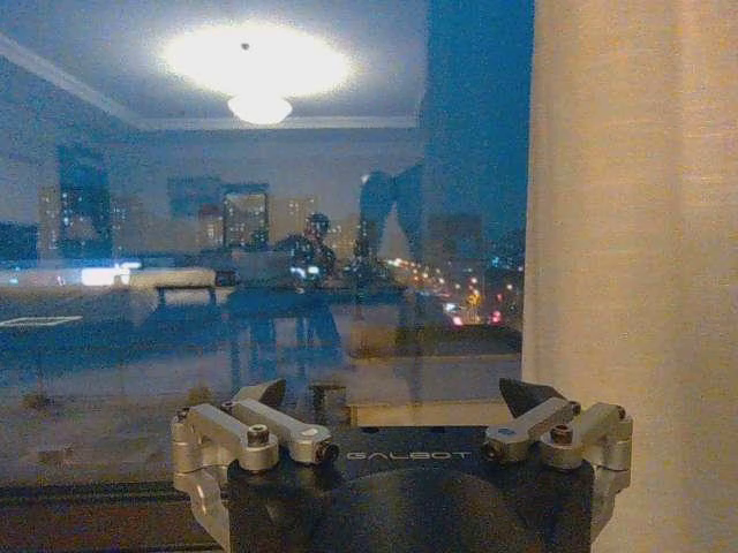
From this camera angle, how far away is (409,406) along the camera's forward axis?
2.180 ft

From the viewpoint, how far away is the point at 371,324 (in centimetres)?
65.2

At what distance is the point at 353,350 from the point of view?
25.79 inches

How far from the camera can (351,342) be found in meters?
0.66

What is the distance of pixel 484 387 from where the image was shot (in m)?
0.66

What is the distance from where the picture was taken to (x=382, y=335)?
65.7cm

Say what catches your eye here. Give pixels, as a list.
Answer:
- curtain [633, 232]

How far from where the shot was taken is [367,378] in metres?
0.66

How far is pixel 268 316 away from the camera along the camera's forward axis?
2.126ft

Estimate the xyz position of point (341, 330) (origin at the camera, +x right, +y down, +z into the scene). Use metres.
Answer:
(-0.028, 0.090, 0.653)

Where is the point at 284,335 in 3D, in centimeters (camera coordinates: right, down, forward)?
(-11.7, 9.8, 65.0)
